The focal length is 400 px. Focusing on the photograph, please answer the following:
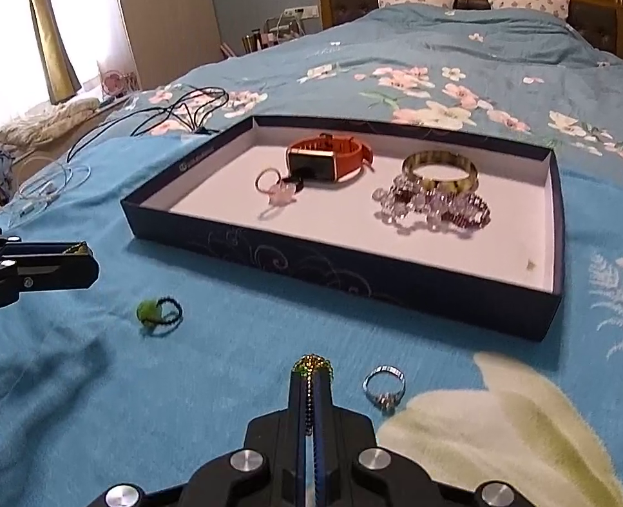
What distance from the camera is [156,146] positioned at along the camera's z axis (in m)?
0.47

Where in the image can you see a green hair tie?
(158, 313)

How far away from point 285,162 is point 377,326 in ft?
0.71

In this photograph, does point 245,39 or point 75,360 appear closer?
point 75,360

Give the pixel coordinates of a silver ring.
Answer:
(383,387)

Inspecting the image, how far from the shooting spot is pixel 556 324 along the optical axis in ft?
0.58

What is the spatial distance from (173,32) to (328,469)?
9.643 feet

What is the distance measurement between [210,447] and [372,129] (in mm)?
298

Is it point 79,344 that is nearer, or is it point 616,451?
point 616,451

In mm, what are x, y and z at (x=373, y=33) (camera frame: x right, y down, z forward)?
(267, -953, 1512)

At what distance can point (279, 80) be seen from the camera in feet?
3.37

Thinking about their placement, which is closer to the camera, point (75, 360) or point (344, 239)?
point (75, 360)

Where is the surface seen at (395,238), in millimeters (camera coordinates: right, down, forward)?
(54, -10, 251)

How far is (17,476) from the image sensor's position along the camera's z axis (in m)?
0.14

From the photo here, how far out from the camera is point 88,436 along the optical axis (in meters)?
0.16

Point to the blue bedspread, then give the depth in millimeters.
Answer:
(217, 398), 172 millimeters

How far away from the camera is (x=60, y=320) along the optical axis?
22.6cm

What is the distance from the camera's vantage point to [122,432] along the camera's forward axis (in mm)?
159

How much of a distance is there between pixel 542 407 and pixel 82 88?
2941 millimetres

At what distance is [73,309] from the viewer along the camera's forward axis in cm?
23.4
